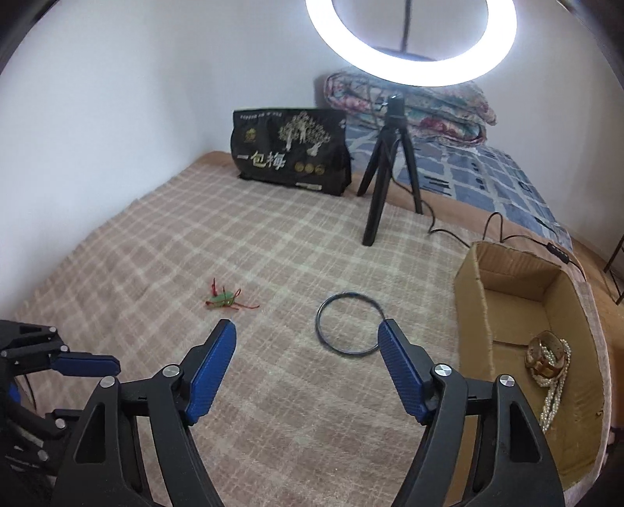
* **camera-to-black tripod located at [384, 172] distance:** 0.284 meters
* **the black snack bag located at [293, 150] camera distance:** 0.387 meters
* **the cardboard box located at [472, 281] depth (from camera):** 0.186 meters
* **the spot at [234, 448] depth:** 0.134 meters
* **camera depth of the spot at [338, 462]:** 0.127 meters
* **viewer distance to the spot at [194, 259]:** 0.289 meters
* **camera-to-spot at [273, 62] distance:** 0.616 meters
